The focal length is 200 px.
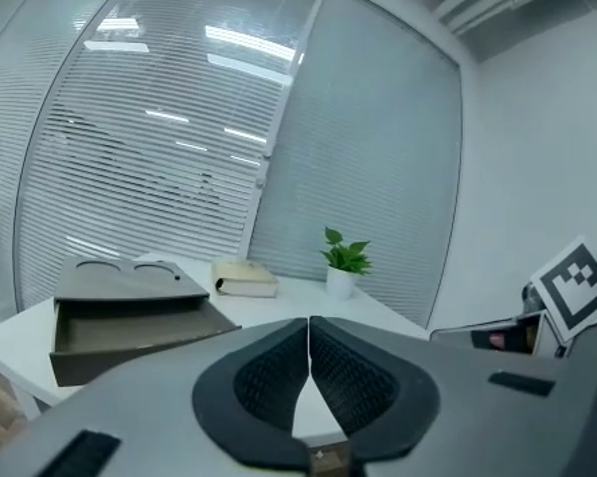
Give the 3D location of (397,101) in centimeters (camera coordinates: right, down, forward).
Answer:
(50.1, -69.5, 83.2)

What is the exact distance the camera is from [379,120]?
32.12 inches

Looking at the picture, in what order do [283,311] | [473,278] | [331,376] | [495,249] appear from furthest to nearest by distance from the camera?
1. [473,278]
2. [495,249]
3. [283,311]
4. [331,376]

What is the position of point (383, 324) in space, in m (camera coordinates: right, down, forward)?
(0.223, 0.231, 0.494)

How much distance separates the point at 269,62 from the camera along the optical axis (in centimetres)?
65.9

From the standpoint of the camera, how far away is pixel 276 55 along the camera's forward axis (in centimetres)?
66.0

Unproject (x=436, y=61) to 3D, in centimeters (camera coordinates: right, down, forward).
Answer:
(91.8, -117.8, 89.2)

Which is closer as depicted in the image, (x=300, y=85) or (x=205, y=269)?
(x=205, y=269)

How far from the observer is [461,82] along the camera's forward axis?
3.150ft

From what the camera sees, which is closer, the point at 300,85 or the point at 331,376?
the point at 331,376

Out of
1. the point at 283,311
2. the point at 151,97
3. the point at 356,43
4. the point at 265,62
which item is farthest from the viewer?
the point at 356,43

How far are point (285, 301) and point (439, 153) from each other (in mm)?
1123

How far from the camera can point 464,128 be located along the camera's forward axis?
0.98 m

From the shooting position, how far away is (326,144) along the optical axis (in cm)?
76.4

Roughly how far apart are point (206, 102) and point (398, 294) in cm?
121.1

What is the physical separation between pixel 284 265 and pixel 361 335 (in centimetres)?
69.8

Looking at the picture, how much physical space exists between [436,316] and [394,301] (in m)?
0.37

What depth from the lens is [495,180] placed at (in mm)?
834

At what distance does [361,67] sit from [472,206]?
98.2cm

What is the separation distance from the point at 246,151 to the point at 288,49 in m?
0.52

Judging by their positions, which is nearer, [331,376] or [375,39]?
[331,376]

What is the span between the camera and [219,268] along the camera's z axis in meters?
0.54

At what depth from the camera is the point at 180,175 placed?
2.107ft
